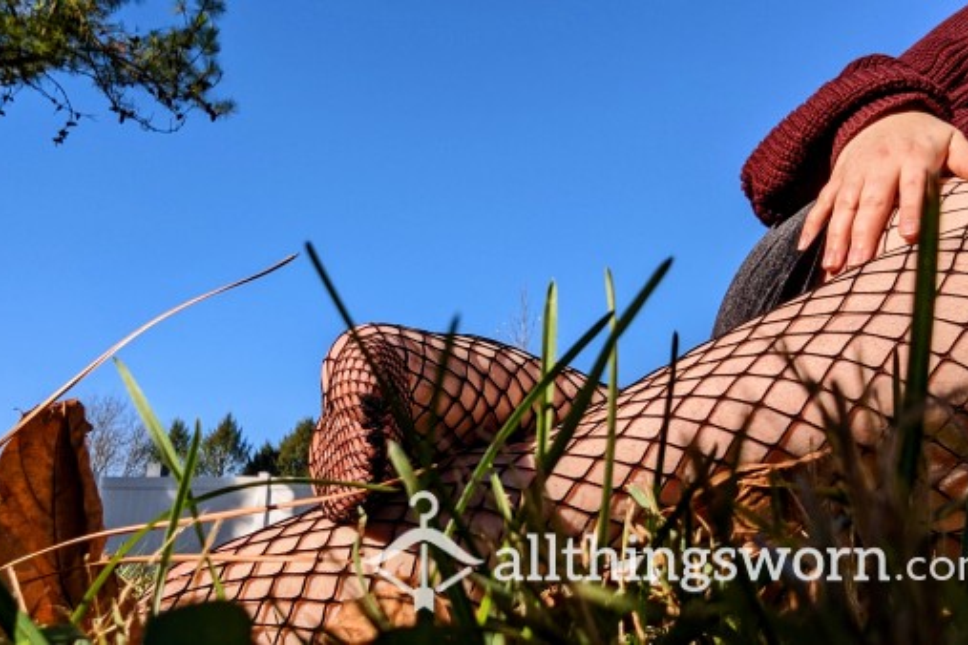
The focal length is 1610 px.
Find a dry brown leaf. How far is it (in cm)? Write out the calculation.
Pixel: (37, 516)
Endpoints: (25, 609), (56, 403)
Apparent size = √((56 − 25)² + (609 − 403)²) = 208 px
Physical size ≈ 9.0 cm
Depth = focal length × physical size ÷ apparent size = 1610 × 9.0 ÷ 208 = 69.7 cm
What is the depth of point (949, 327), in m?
0.865
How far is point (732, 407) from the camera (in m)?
0.850
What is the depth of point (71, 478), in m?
0.703
